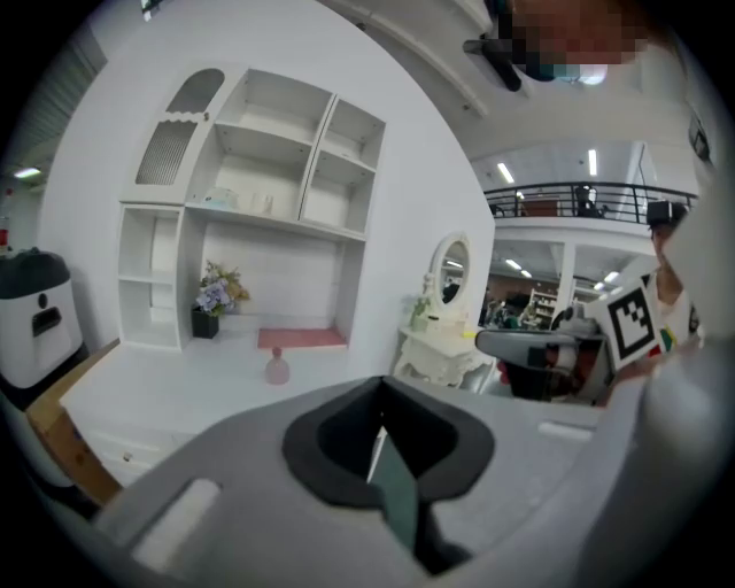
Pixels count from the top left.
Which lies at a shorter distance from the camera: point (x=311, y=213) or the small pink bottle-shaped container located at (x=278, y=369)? the small pink bottle-shaped container located at (x=278, y=369)
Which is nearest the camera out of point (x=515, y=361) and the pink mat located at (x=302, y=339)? point (x=515, y=361)
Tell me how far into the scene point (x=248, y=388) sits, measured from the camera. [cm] about 40.7 cm
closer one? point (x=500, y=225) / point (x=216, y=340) point (x=216, y=340)
